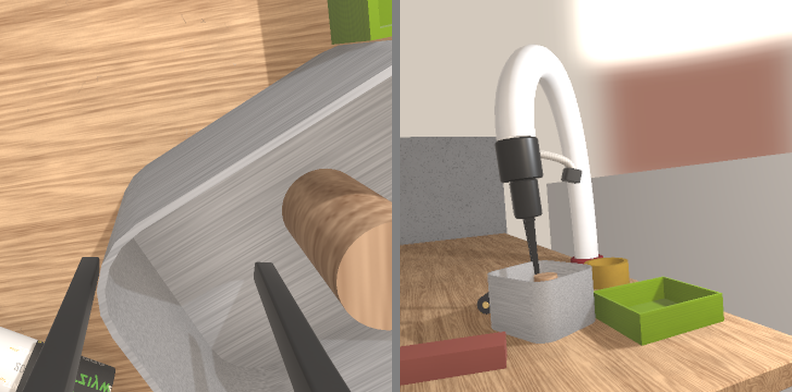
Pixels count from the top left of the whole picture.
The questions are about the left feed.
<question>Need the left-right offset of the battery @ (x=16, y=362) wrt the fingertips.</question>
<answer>7.0 cm left</answer>
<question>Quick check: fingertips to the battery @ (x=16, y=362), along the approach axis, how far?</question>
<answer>approx. 2.6 cm</answer>
